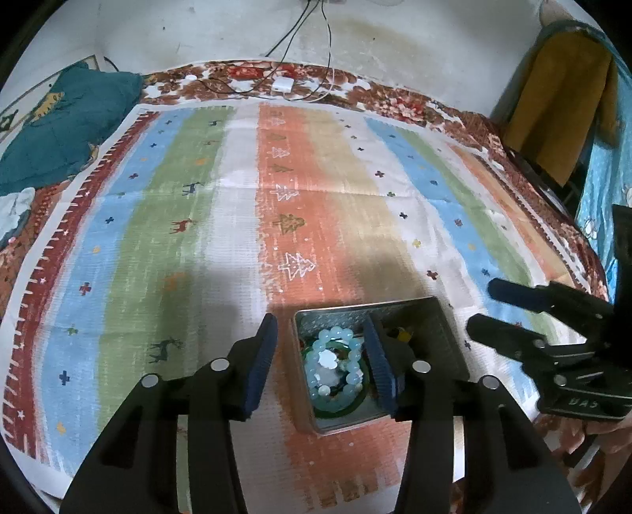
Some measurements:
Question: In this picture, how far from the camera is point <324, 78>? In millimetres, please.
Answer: Around 743 mm.

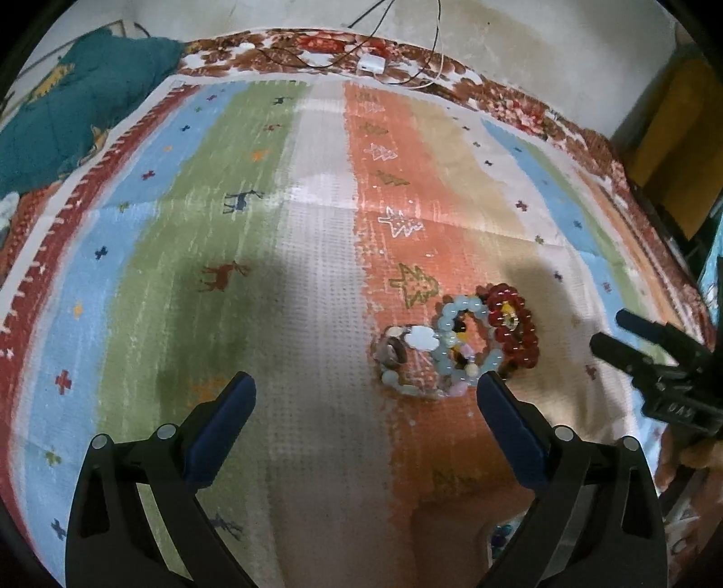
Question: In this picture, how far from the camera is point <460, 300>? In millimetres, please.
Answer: Around 199 mm.

